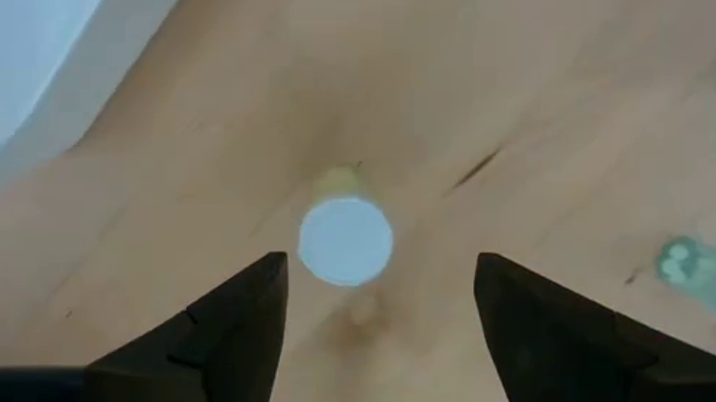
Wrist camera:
<question>tcp to the white cap at (346, 231) along the approach axis, how far
A. 2mm
B. 9mm
C. 4mm
D. 20mm</question>
<answer>D.</answer>
<question>teleop check: sideways distance from claw to the white cap at (346, 231)? No need to be exact.</question>
<answer>8mm left</answer>
